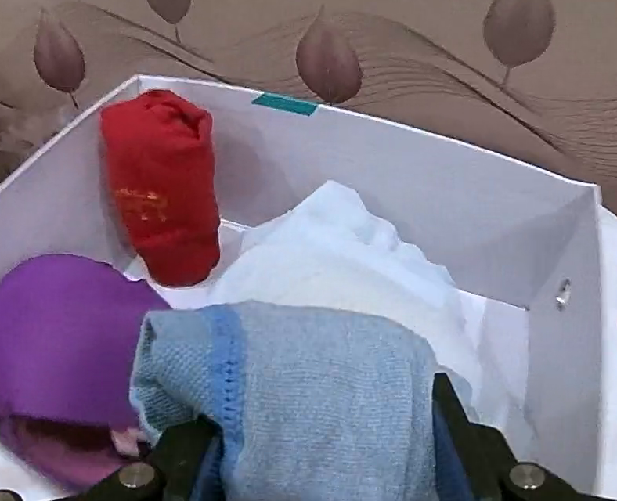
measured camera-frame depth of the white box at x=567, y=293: 22.9 cm.
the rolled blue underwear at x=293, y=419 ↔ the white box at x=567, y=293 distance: 19.4 cm.
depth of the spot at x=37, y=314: 19.9 cm.
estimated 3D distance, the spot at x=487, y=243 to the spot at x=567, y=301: 6.5 cm.
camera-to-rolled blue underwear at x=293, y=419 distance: 9.6 cm.
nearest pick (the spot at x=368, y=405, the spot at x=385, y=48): The spot at x=368, y=405.
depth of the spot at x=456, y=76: 35.7 cm.
